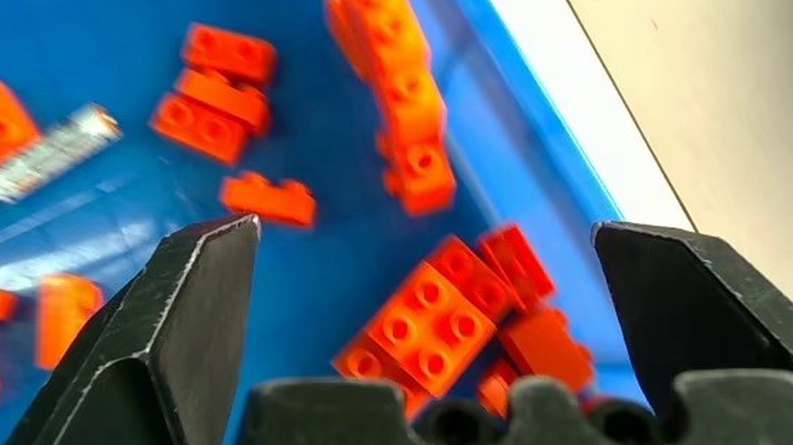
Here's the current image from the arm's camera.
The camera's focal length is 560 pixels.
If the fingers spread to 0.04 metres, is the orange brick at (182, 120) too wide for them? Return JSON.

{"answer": false}

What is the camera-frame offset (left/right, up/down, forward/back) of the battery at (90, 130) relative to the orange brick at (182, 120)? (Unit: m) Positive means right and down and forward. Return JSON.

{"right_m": -0.031, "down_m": 0.004, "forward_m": -0.004}

